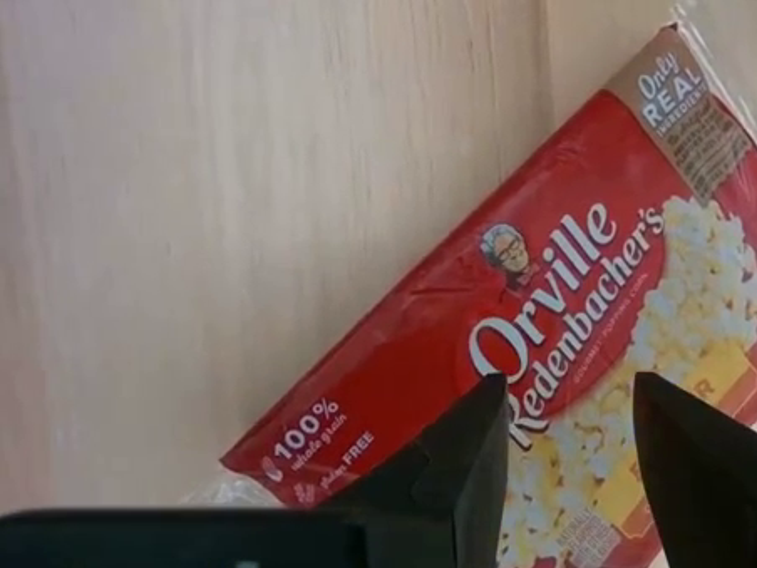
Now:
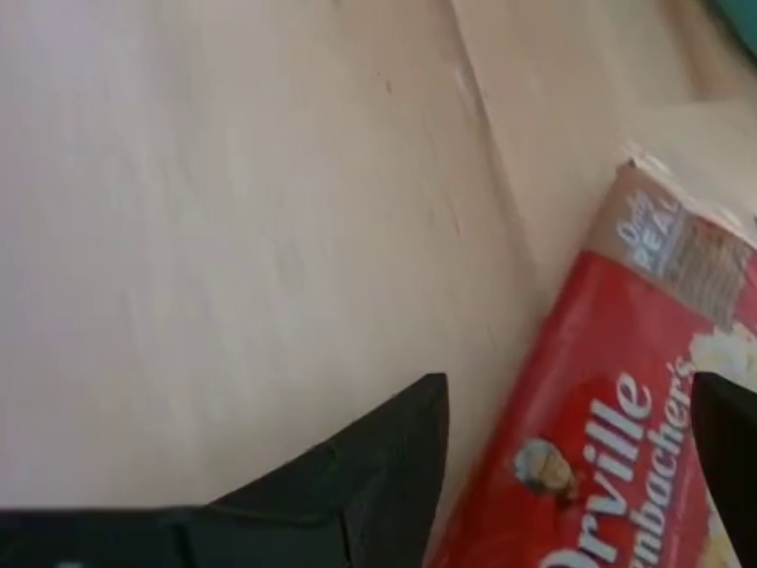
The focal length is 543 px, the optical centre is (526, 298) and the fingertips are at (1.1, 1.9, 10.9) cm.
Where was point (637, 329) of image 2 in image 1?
[624, 171]
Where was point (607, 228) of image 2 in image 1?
[629, 76]
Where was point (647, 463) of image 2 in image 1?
[593, 282]
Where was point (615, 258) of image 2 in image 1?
[627, 103]
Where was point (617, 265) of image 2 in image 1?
[626, 109]
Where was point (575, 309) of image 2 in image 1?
[577, 134]
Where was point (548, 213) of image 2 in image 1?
[581, 54]
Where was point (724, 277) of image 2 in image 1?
[718, 158]
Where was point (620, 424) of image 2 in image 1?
[582, 242]
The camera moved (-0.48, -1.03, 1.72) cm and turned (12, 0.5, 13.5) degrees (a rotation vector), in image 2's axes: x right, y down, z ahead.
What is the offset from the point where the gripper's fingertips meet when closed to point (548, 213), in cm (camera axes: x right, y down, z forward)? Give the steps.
In image 1: (581, 54)
Lens distortion: too large to triangulate
Estimated depth ≈ 14.3 cm
Right of the camera = (x − centre x) × depth ÷ focal length = (548 − 526) × 14.3 ÷ 543 = 0.6 cm
Down from the camera = (y − centre y) × depth ÷ focal length = (213 − 298) × 14.3 ÷ 543 = -2.2 cm
Offset = (right, down, depth) − fingertips = (0.6, -2.2, 14.3) − (1.1, 1.9, 10.9) = (-0.5, -4.1, 3.4) cm
Between the fingers? no
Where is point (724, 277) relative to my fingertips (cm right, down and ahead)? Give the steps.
In image 1: (718, 158)
Lens distortion: small
Corrected for the turn = (718, 158) rotated by (-12, -0.5, -13.5) degrees = (682, 236)
Disparity in x = 682 − 724 = -42 px
Pixels from centre = 682 − 526 = 156 px
Depth = (focal length × move right − pixels from centre × move ahead) ÷ disparity = (543 × (-0.48) − 156 × 1.72) ÷ (-42) = (-260.64 − 268.32) ÷ (-42) = -528.96 ÷ (-42) = 12.6 cm
Right of the camera = (x − centre x) × depth ÷ focal length = (724 − 526) × 12.6 ÷ 543 = 4.6 cm
Down from the camera = (y − centre y) × depth ÷ focal length = (277 − 298) × 12.6 ÷ 543 = -0.5 cm
Offset = (right, down, depth) − fingertips = (4.6, -0.5, 12.6) − (1.1, 1.9, 10.9) = (3.5, -2.4, 1.7) cm
Between the fingers? no
